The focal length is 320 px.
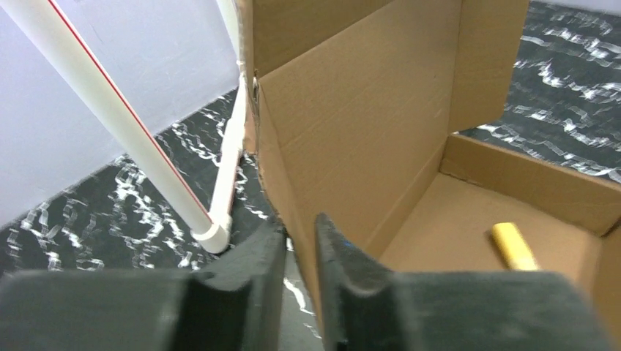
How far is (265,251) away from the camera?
0.305ft

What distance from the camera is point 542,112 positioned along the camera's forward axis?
17.91 inches

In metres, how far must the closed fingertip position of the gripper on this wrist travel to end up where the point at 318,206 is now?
0.059

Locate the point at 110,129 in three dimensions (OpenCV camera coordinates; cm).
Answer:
(-14.9, -3.7, 24.1)

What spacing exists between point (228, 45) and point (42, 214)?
1.412 feet

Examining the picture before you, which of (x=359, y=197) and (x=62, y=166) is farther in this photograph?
(x=62, y=166)

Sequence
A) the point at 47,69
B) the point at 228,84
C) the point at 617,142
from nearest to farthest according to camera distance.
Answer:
the point at 617,142 → the point at 47,69 → the point at 228,84

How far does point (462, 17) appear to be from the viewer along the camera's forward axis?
0.283m

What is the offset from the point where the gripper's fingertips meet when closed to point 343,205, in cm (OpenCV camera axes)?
(3.1, 0.2, 8.6)

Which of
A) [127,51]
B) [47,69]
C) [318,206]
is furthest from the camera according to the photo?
[127,51]

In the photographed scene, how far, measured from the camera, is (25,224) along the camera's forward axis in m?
0.504

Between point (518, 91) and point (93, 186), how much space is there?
2.338 feet

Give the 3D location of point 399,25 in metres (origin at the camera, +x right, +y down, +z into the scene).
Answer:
(0.064, -0.104, 0.213)

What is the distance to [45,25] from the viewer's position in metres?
0.181

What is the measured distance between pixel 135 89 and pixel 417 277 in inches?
24.04

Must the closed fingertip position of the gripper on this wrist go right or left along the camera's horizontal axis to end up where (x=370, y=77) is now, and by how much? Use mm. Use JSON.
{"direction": "right", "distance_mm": 45}

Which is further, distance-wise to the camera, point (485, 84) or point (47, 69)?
point (47, 69)

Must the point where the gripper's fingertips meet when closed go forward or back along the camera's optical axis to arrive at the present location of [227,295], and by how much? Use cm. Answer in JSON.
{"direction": "back", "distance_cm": 10.7}

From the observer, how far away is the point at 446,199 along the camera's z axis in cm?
38.4

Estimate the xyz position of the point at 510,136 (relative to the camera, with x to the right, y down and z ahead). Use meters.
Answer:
(0.288, -0.059, 0.438)

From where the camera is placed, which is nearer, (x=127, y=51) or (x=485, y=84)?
(x=485, y=84)

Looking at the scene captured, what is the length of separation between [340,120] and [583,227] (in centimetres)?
32.0

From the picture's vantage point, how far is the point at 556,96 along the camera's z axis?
0.470 metres

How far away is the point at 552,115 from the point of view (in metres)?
0.447

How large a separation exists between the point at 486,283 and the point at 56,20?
247 millimetres

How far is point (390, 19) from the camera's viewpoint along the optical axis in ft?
0.663

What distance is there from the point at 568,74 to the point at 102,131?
2.528 feet
